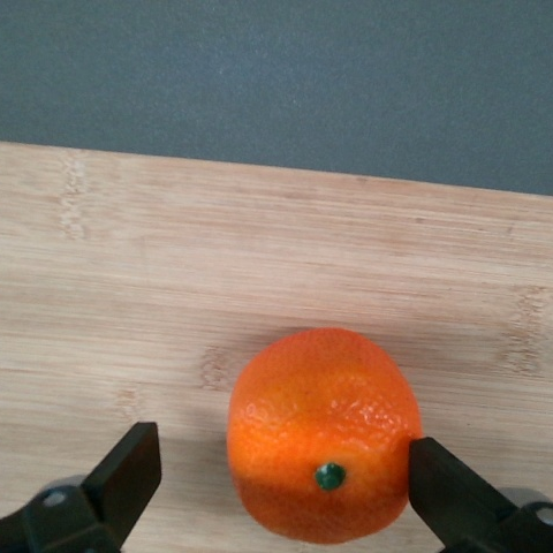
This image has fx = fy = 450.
[request] Tell me the horizontal and vertical moves to align the end effector with the cutting board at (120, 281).
[reply] Translate 6.9 cm to the left and 6.1 cm up.
[request] What's the lateral misalignment of the orange relative to the jaws?
[reply] 1.2 cm to the right, more or less.
[request] How far ahead along the tool axis is the cutting board from the TCP?
[reply] Around 1.8 cm to go.
